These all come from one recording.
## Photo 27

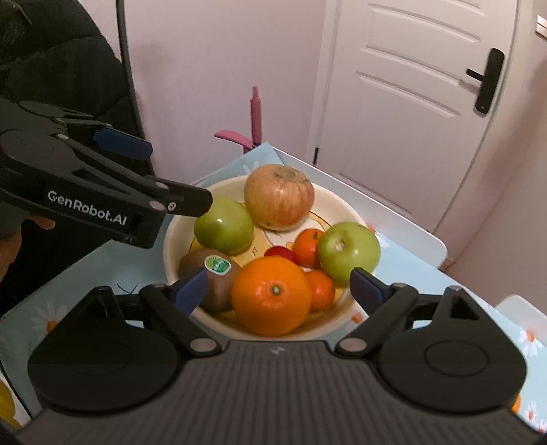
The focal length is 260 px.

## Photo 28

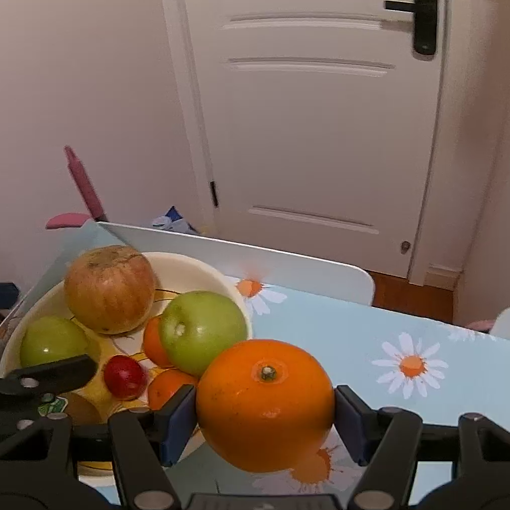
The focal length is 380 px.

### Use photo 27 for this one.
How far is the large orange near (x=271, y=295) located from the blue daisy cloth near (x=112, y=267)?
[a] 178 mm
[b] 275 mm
a

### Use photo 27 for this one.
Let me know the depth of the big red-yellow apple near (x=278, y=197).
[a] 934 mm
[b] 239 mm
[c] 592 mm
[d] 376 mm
b

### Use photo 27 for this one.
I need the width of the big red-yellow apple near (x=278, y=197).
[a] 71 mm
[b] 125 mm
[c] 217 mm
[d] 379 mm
a

